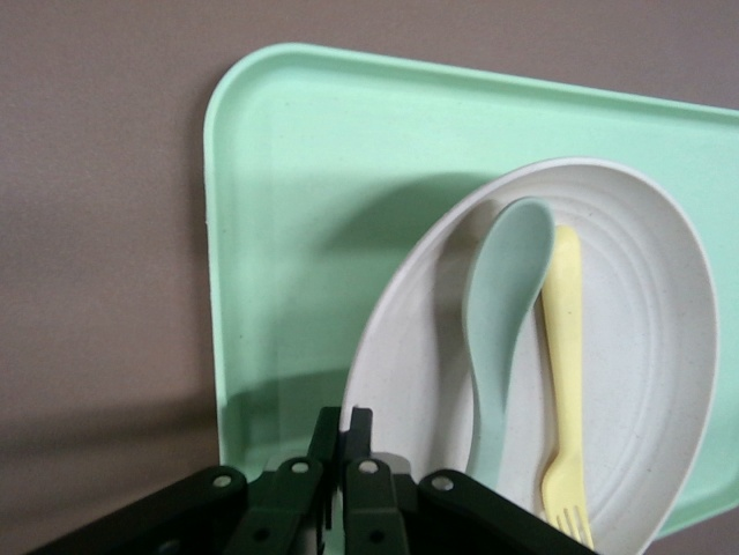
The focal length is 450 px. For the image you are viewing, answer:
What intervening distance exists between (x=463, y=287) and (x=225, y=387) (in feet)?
0.309

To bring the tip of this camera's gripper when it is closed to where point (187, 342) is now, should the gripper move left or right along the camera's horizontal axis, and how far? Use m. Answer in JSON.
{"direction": "left", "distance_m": 0.058}

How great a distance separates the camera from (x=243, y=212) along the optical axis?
0.158m

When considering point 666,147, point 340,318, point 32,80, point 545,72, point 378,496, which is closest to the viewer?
point 378,496

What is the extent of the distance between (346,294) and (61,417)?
109mm

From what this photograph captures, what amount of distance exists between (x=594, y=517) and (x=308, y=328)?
155 mm

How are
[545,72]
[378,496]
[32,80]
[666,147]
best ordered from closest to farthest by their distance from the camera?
[378,496], [32,80], [545,72], [666,147]

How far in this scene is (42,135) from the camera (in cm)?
13.9

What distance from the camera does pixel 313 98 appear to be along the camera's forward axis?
164 mm

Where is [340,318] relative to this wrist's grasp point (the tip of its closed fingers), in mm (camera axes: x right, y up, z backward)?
(-3, 48, -17)

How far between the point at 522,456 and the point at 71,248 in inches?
7.40

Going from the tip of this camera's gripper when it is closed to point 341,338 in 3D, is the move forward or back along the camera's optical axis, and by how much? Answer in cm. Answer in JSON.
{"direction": "forward", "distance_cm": 1.9}

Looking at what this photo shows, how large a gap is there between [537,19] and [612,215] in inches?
3.94

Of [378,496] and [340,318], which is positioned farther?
[340,318]

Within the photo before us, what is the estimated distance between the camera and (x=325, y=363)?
0.182 metres

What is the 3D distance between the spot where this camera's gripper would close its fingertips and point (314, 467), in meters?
0.047

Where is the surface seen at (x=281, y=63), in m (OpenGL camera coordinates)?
(-0.032, 0.076, -0.154)

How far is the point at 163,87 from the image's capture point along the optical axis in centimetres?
14.9

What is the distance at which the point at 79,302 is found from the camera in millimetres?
150

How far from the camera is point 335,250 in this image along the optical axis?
0.176m

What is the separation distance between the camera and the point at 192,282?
16.3cm

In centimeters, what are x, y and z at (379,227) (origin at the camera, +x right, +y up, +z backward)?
(0.3, 2.3, -18.3)

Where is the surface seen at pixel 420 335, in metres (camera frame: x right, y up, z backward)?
(0.017, -0.019, -0.161)

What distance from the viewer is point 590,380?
19.4 centimetres

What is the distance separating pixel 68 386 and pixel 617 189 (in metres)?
0.205

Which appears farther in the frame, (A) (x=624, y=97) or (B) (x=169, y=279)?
(A) (x=624, y=97)

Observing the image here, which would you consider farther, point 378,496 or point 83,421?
point 83,421
